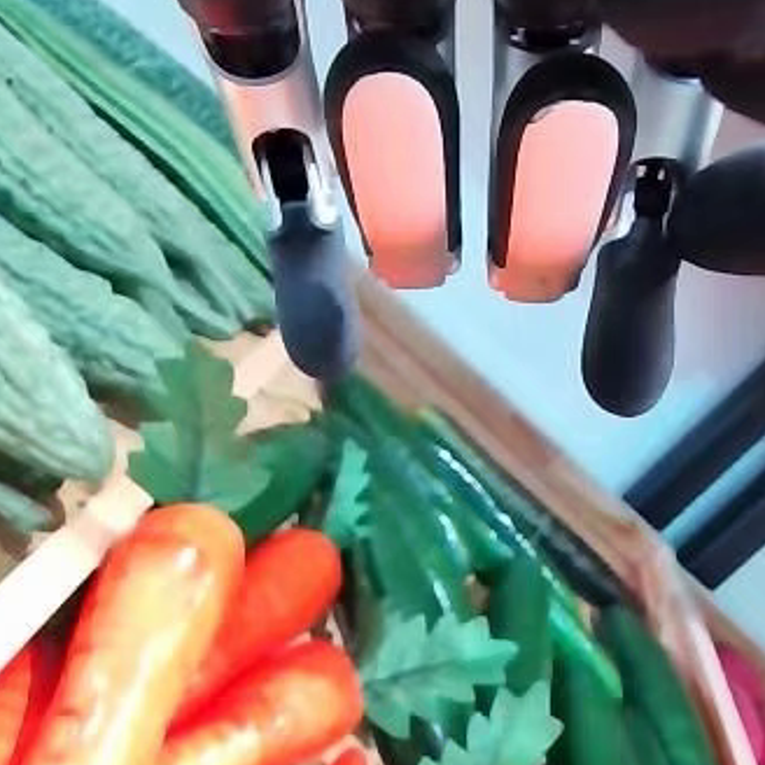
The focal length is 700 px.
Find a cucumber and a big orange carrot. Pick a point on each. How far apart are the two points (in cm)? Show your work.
Cucumber: at (619, 630), depth ≈ 44.2 cm
Big orange carrot: at (115, 642), depth ≈ 19.4 cm
Offset across the image ≈ 20.2 cm
Depth offset = 44.2 - 19.4 = 24.8 cm
Distance = √(offset across the image² + depth offset²) = √(20.2² + 24.8²) = 32.0 cm
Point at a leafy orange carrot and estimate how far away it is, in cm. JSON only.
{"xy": [297, 700], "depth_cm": 25.3}
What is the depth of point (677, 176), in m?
0.134
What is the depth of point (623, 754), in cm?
34.7
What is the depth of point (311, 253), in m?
0.125
